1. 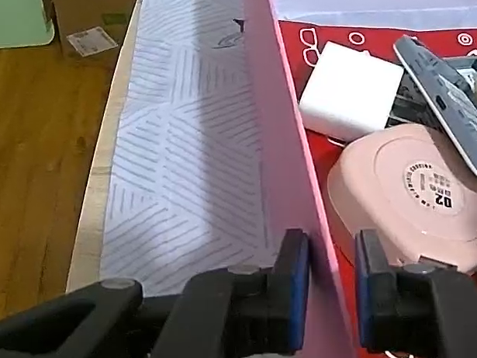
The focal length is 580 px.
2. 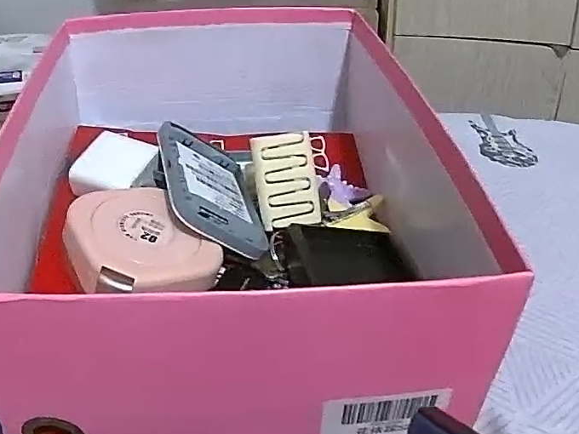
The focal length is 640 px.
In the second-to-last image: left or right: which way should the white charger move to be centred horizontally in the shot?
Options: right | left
left
